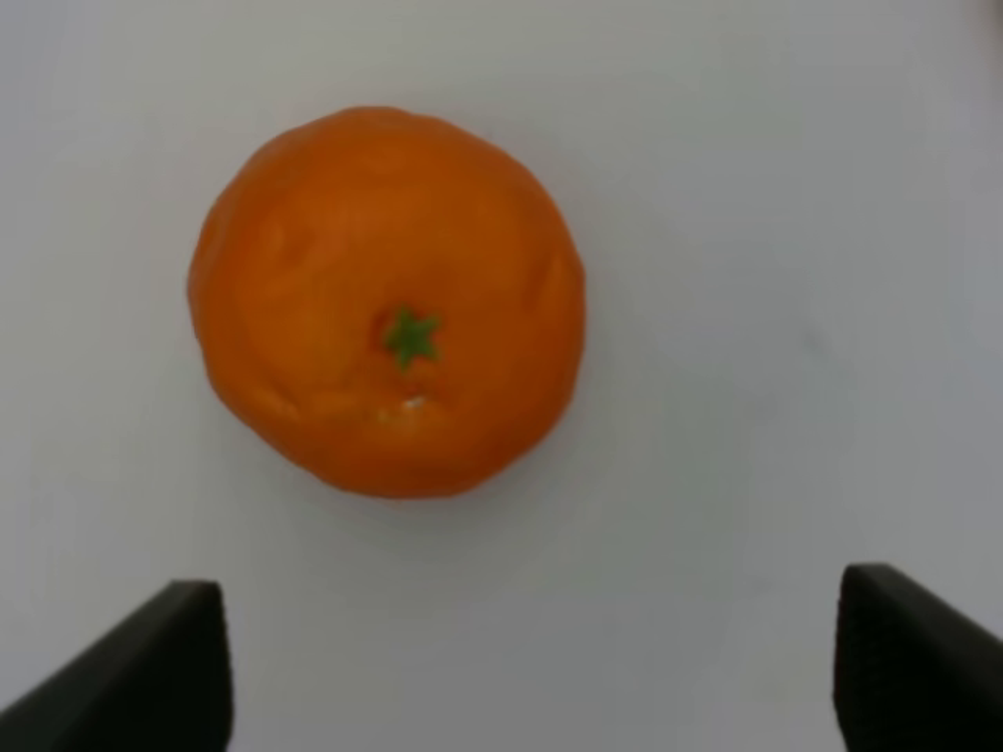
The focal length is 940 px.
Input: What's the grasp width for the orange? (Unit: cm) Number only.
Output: 6.9
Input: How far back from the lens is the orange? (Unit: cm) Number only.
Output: 15.1
